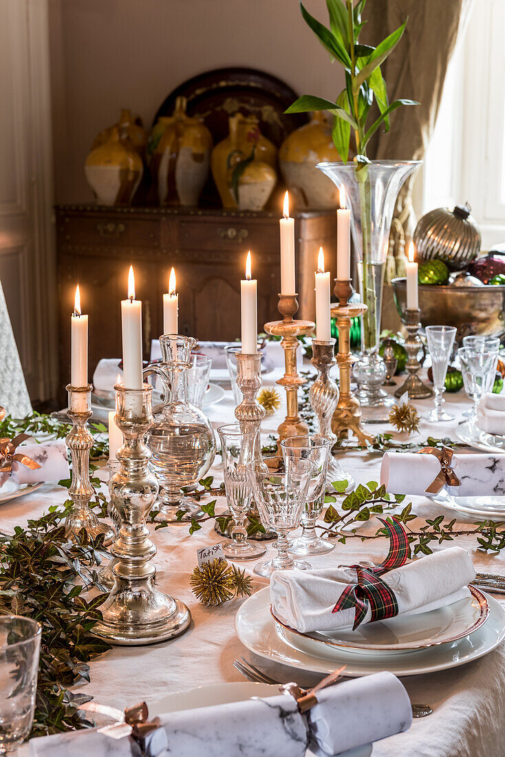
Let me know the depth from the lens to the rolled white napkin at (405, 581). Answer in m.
Around 1.29 metres.
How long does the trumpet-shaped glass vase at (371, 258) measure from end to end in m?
Roughly 0.44 metres.
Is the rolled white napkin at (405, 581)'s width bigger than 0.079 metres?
nope
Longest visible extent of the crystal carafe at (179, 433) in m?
0.23 metres end to end.
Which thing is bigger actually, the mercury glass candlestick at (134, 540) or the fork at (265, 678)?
In real life, the mercury glass candlestick.
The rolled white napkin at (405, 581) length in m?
About 0.20 metres.
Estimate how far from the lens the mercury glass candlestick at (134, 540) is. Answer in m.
Roughly 1.35 metres.
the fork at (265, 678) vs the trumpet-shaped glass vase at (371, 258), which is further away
The trumpet-shaped glass vase is further away.
